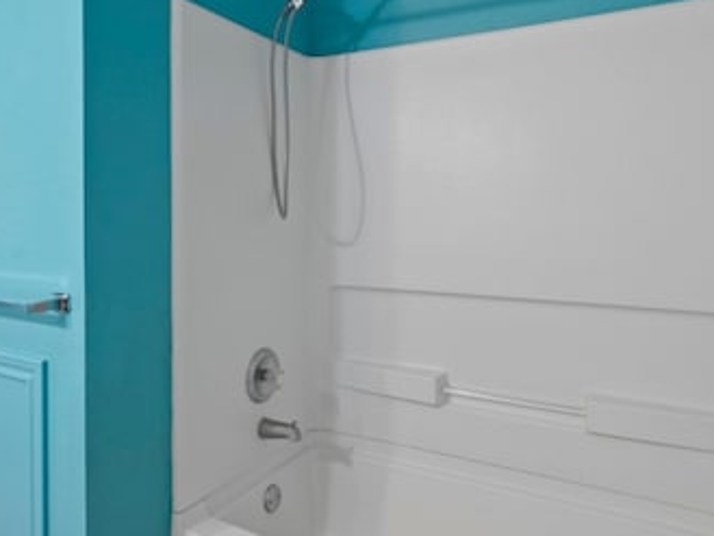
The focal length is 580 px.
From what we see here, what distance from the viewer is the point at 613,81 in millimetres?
1650

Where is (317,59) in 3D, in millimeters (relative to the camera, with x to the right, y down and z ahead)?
(-146, -751, 2045)

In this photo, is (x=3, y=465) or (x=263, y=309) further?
(x=263, y=309)

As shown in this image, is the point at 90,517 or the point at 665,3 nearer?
the point at 90,517

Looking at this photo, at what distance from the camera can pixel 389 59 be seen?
1929mm

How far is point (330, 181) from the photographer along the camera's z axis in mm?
2053

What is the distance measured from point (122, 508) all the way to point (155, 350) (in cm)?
38

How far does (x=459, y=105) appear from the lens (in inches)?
72.6

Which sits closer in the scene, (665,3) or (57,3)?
(57,3)

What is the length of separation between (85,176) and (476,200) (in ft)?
3.74

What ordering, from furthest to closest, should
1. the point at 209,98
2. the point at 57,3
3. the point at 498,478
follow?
1. the point at 498,478
2. the point at 209,98
3. the point at 57,3

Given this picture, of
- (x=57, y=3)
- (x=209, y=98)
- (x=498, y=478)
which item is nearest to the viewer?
(x=57, y=3)

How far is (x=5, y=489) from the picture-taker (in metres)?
1.43

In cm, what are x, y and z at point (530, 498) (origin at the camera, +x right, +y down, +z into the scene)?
(51, 68, 182)

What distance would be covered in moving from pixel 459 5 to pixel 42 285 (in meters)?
1.47

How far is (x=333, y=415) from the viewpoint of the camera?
2.11 metres

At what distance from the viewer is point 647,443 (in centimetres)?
169

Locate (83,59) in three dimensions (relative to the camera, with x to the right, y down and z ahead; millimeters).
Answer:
(-607, -461, 1223)

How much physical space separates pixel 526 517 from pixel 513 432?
0.24m

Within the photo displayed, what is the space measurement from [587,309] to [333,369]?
2.82 feet

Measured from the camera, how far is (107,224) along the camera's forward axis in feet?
4.29

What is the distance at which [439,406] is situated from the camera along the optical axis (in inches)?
76.5

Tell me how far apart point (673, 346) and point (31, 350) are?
1659 mm
